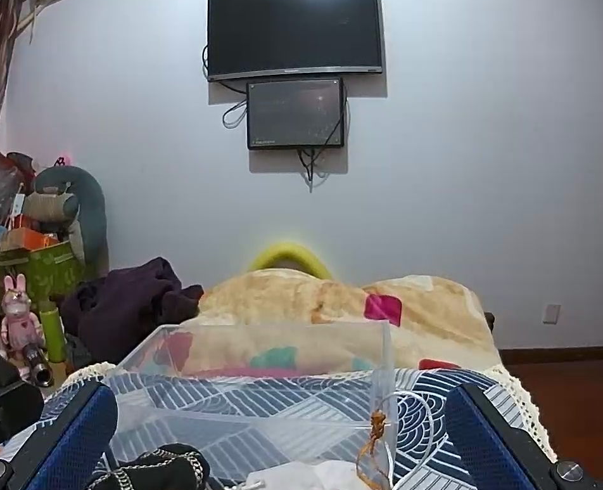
How far is the point at [203, 345] from me, looking through this camera?
=> 1.4 ft
Looking at this photo, what's the depth of the point at [580, 55]?
=> 4.4 ft
Tell me if the point at [417, 328] is beyond 1 ft from the camera. Write 1 for yes and 0 for no.
=> 1
